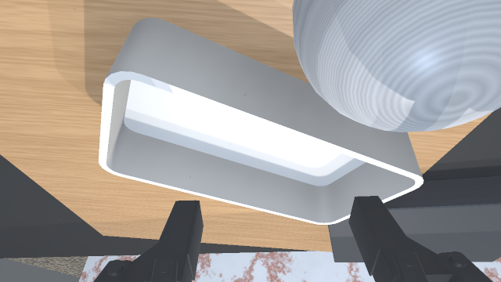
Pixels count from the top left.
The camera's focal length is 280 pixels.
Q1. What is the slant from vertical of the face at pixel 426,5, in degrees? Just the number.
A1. 53

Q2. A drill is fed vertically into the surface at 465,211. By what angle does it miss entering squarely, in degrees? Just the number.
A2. 0

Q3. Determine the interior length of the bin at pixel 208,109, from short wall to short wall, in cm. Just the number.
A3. 15

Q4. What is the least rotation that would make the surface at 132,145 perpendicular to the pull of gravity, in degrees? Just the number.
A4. 90

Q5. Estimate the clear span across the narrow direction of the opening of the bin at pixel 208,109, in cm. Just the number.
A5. 8

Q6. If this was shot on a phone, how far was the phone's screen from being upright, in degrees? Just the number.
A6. 36

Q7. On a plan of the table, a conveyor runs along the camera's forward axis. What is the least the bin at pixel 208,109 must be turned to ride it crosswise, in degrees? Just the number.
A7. 26

